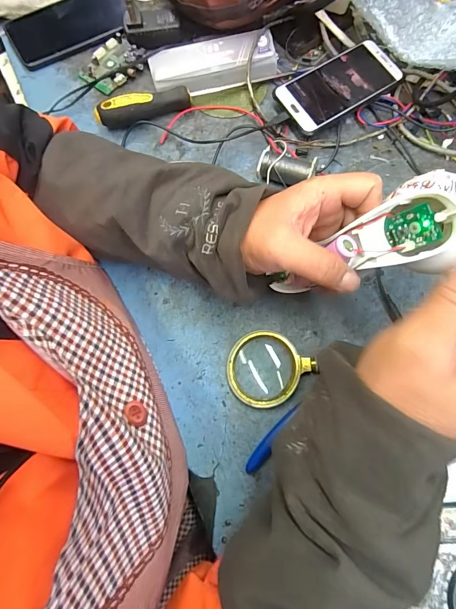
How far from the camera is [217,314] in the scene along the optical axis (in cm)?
37.3

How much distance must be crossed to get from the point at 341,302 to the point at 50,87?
1.496 feet

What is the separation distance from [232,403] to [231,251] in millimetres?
162

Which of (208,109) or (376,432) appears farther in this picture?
(208,109)

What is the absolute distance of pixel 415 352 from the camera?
0.173 meters

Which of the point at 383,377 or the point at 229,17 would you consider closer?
the point at 383,377

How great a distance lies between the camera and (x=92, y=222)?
0.299 metres

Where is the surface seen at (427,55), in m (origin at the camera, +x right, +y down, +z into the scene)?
(0.209, -0.260, 0.301)

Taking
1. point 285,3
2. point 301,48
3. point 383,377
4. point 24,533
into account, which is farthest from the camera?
point 301,48

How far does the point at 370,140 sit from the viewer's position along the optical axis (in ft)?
1.254

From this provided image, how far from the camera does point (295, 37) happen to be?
0.404 metres

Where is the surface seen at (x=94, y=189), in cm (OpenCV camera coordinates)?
(-10.1, -9.5, 28.3)

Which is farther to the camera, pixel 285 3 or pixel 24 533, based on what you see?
pixel 285 3

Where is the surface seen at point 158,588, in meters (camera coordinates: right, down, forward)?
(-0.041, 0.187, 0.290)

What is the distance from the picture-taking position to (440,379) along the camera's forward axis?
0.562 ft

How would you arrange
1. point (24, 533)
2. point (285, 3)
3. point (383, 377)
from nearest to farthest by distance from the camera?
point (383, 377), point (24, 533), point (285, 3)

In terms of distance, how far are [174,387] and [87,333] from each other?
0.131m

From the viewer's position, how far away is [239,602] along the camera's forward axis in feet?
0.784

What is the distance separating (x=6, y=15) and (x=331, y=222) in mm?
529

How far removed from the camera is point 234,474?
1.142 ft

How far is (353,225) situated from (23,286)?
8.53 inches

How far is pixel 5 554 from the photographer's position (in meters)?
0.204

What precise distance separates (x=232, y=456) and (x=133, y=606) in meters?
0.120
